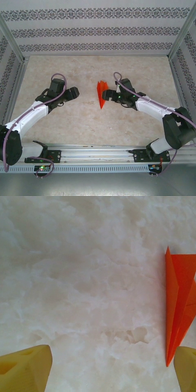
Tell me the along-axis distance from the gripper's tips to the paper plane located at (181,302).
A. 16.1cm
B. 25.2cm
A
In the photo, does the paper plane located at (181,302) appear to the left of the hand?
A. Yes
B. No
B
